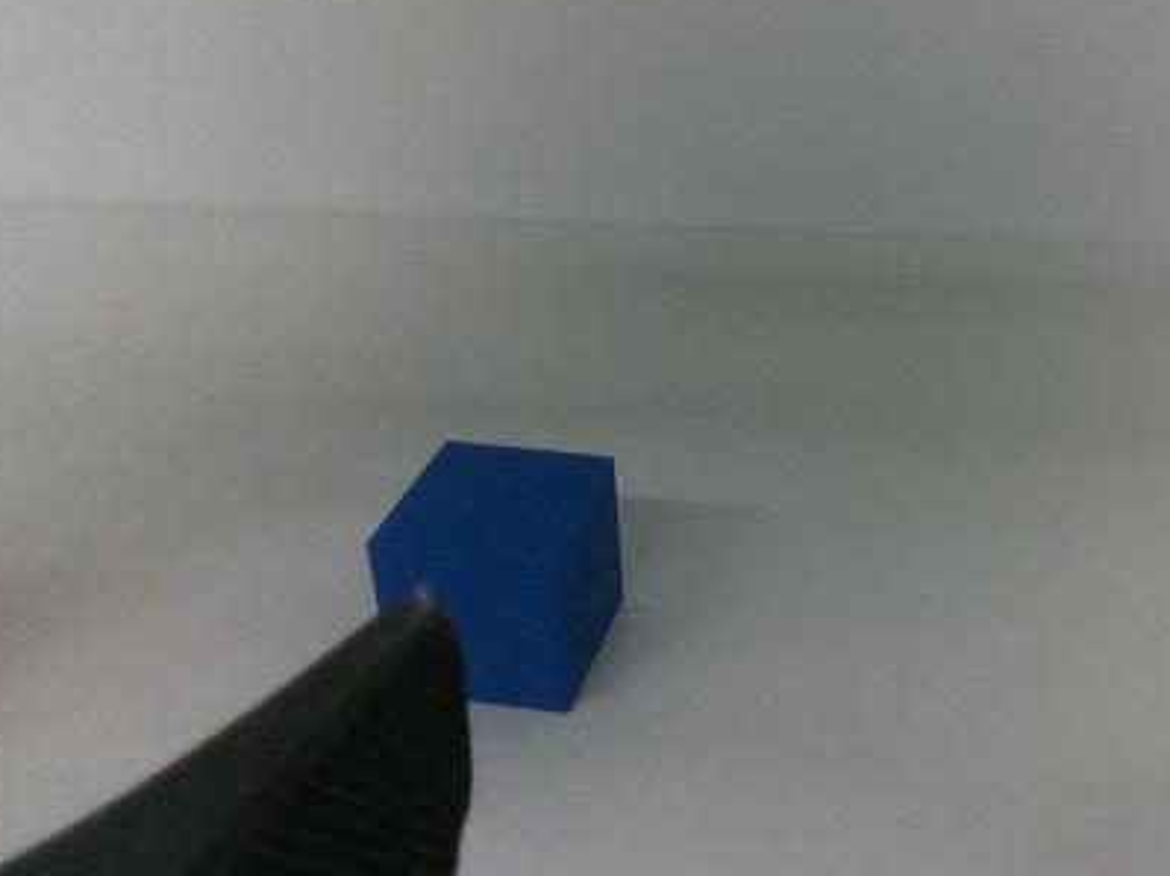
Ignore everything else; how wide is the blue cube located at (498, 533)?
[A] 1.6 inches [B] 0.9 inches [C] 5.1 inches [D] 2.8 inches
[D] 2.8 inches
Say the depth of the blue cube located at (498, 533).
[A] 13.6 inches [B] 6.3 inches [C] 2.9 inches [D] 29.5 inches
[A] 13.6 inches
